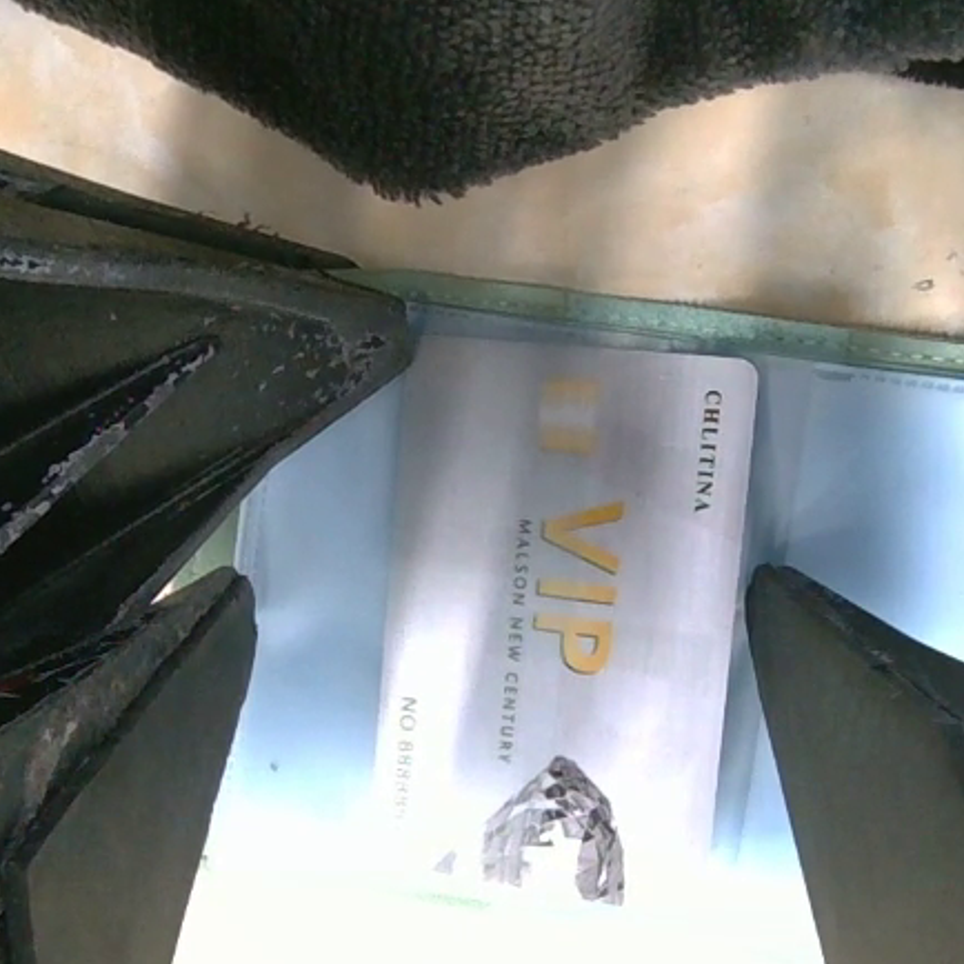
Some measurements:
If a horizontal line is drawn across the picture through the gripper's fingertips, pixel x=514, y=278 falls above it.
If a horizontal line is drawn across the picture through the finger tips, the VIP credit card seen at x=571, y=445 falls above it.
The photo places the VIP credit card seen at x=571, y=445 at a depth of 15.6 centimetres.
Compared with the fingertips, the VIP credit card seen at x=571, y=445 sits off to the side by 1.1 centimetres right.
